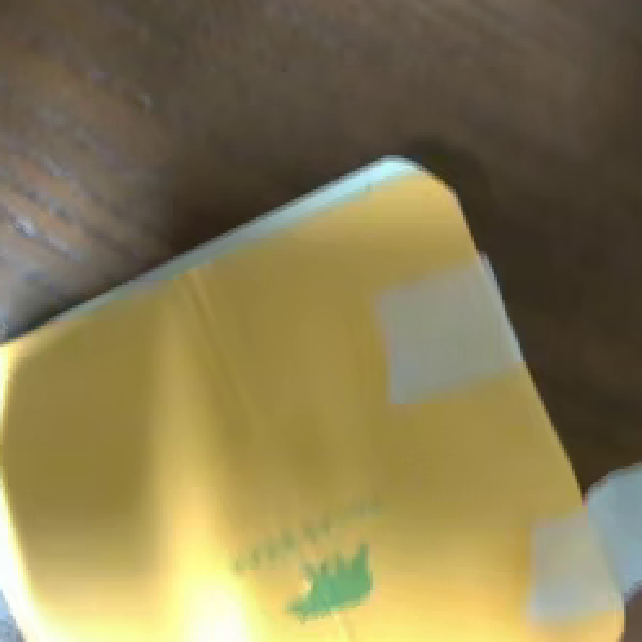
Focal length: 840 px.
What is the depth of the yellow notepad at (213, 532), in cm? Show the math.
Physical size ≈ 8.1 cm
Edges: (16, 620), (535, 390)
Apparent size = sqrt((535 - 16)^2 + (620 - 390)^2) = 568 px
Distance from the camera = focal length * physical size / apparent size = 840 * 8.1 / 568 = 12.0 cm
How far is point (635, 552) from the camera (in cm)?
14.8
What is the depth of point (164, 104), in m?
0.14
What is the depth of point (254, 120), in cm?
13.9
